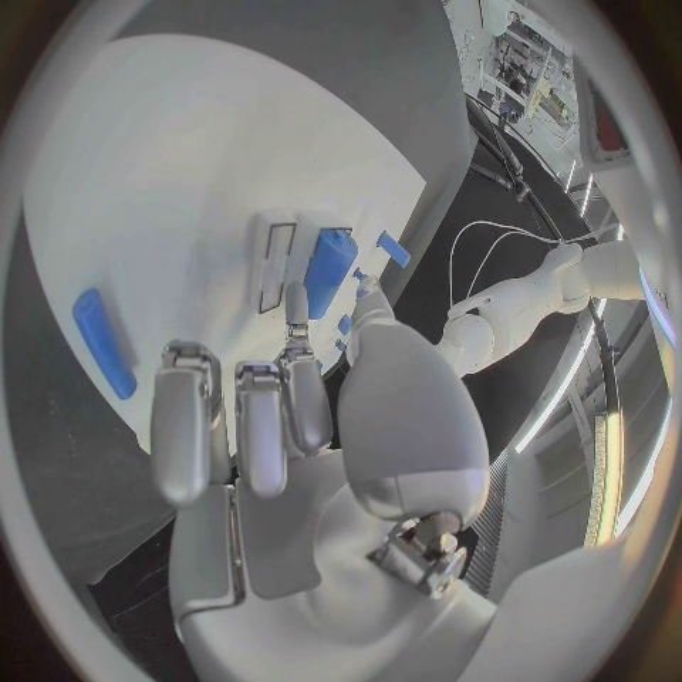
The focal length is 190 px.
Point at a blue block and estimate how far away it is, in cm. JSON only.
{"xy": [328, 272], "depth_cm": 13.5}
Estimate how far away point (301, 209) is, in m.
0.117
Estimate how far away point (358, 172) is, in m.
0.133
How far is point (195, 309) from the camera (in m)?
0.096
